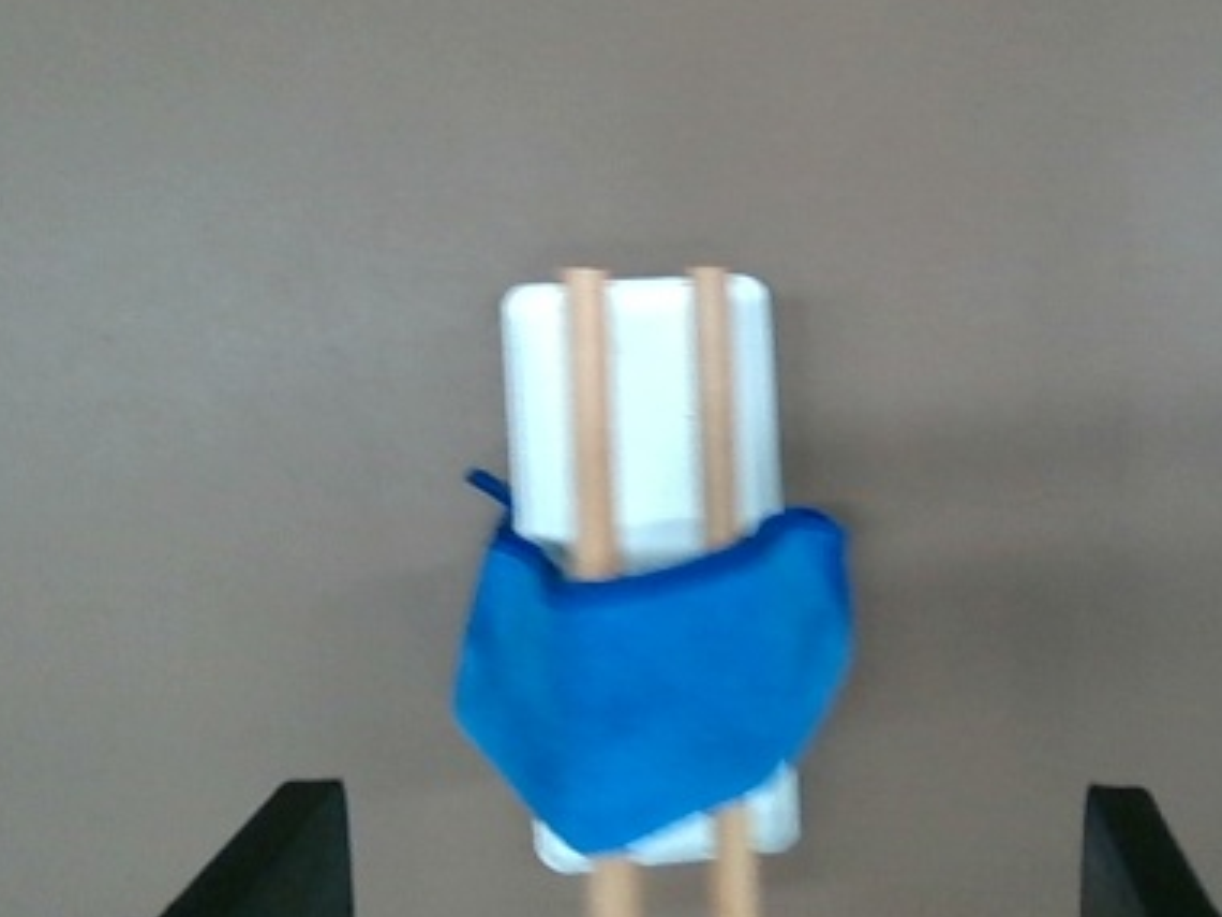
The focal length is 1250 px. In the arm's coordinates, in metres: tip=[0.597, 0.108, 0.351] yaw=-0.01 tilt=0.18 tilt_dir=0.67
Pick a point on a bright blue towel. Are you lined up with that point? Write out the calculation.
Bright blue towel: pixel (638, 699)
Spot straight below the gripper: (663, 604)
Offset right in the picture ≈ -0.008 m
Offset up in the picture ≈ -0.029 m
Picture right, in the arm's axes = (cos(yaw), sin(yaw)) = (cos(-0.01), sin(-0.01)) = (1.000, -0.010)
Picture up, in the arm's axes = (-sin(yaw), cos(yaw)) = (0.010, 1.000)
Move = offset right × picture right + offset up × picture up = -0.008 × (1.000, -0.010) + (-0.029) × (0.010, 1.000) = (-0.008, -0.029) m
Target = tip + move = (0.597, 0.108) + (-0.008, -0.029) = (0.589, 0.079) m
Distance to move = √((-0.008)² + (-0.029)²) = 0.030 m
Lined up (within 0.02 m)? 0.030 ≥ 0.02, so no
